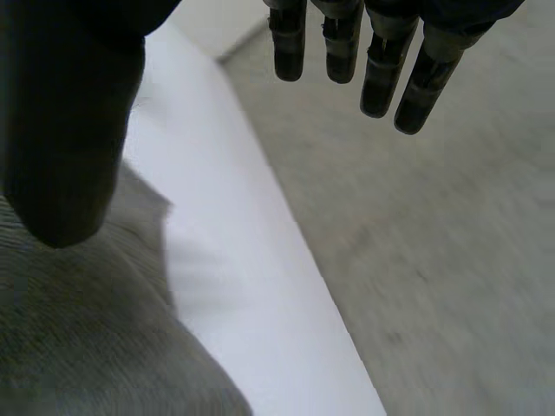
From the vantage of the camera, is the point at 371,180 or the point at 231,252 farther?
the point at 371,180

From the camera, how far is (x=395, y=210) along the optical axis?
63.8cm

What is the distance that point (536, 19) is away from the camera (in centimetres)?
58.8

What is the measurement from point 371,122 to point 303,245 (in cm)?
28.4

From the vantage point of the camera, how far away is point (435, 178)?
615 mm

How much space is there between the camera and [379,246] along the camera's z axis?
639mm

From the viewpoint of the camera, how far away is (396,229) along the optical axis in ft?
2.067

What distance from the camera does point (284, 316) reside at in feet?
1.488

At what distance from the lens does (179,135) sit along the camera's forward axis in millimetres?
481

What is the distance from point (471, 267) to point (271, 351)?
380 millimetres

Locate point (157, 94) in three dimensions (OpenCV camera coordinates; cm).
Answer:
(-17.0, -16.1, 49.3)

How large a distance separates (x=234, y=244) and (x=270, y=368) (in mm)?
154

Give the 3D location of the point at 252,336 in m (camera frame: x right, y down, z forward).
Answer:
(-0.023, 0.143, 0.369)

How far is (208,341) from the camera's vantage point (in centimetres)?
30.7

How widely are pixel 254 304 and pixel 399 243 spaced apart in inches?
13.23

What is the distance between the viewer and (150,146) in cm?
40.2

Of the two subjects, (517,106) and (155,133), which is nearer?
(155,133)

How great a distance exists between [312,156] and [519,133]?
372 mm

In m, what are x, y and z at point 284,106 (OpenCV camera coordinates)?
(0.022, -0.231, 0.798)

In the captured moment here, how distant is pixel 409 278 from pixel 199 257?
407 mm

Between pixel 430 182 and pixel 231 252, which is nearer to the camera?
pixel 231 252
